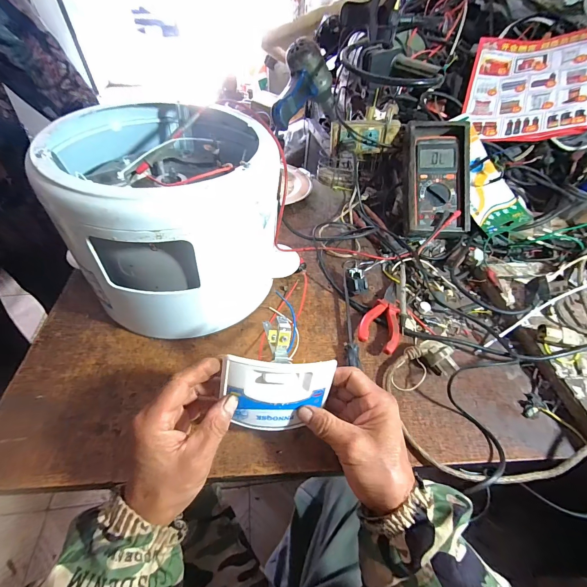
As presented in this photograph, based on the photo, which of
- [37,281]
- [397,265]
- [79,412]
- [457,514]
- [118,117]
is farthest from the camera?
[37,281]

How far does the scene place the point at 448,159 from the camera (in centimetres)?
56.7

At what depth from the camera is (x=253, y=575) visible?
18.11 inches

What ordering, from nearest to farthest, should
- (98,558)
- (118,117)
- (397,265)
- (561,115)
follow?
(98,558) < (118,117) < (397,265) < (561,115)

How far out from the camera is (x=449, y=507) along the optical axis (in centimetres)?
25.7

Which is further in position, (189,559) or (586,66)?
(586,66)

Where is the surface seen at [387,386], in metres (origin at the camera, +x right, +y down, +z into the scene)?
(0.114, 0.114, 0.379)

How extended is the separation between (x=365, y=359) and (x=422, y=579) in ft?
0.709

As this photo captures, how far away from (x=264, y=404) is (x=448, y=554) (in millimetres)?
191

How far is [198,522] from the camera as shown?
51.2 cm

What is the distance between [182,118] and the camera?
0.416 m

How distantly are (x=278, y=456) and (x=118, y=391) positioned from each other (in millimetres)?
198

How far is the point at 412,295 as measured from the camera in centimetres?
49.1

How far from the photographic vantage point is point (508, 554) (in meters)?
0.943

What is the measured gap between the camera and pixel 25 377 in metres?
0.359

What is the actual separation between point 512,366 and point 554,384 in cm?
4.5

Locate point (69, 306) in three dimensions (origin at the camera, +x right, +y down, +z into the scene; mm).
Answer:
(-311, 18, 430)

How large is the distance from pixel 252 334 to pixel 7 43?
0.647 metres

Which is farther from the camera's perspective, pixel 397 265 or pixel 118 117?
pixel 397 265

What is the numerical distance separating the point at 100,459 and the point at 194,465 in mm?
128

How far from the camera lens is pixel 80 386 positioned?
0.360 m

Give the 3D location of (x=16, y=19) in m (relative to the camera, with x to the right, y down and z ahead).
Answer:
(-0.462, -0.458, 0.517)

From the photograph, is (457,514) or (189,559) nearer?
(457,514)
